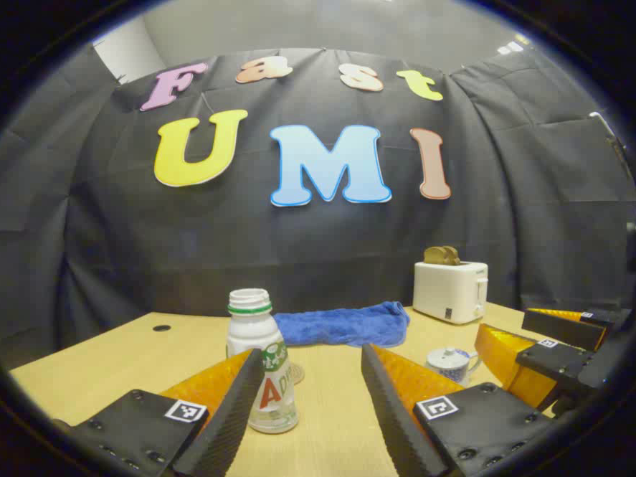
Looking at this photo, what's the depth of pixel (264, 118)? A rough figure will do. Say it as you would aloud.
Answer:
sixty-eight centimetres
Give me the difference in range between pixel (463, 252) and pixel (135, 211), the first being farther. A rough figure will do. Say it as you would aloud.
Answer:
ten centimetres
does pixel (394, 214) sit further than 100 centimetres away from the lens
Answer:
no
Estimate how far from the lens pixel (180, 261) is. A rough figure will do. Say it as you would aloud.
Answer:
sixty-two centimetres
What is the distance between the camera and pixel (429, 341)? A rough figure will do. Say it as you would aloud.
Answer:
forty-one centimetres
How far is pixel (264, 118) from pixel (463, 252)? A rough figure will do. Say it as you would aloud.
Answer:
eighty-nine centimetres
